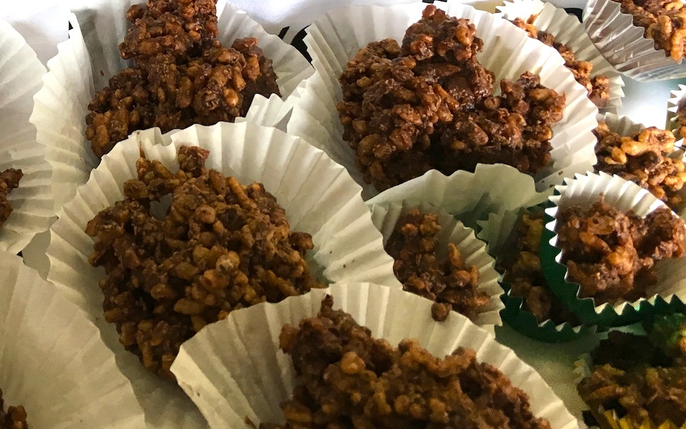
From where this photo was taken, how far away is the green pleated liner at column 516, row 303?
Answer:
roughly 0.199 meters
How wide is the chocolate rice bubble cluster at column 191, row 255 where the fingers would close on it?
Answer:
roughly 0.042 meters
